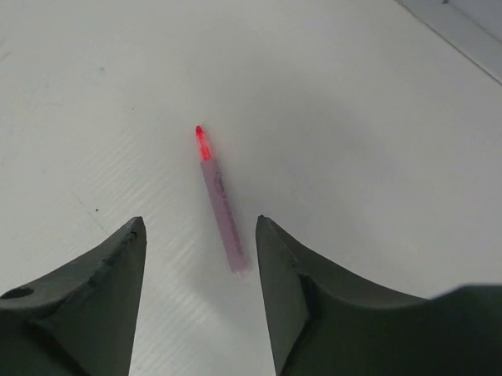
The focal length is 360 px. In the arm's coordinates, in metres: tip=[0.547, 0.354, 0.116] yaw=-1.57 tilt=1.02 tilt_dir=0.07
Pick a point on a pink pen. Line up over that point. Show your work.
Pink pen: pixel (237, 259)
Going straight down, the gripper lands at: (220, 224)
Gap right in the image ≈ 0.011 m
Gap up in the image ≈ -0.023 m
Image right, in the arm's axes = (cos(yaw), sin(yaw)) = (cos(-1.57), sin(-1.57)) = (0.001, -1.000)
Image up, in the arm's axes = (-sin(yaw), cos(yaw)) = (1.000, 0.001)
Move = gap right × image right + gap up × image up = 0.011 × (0.001, -1.000) + (-0.023) × (1.000, 0.001) = (-0.023, -0.011) m
Goal = tip + move = (0.547, 0.354) + (-0.023, -0.011) = (0.524, 0.343) m
Distance to move = √((-0.023)² + (-0.011)²) = 0.025 m
Lined up before the move (within 0.02 m)? 0.025 ≥ 0.02, so no
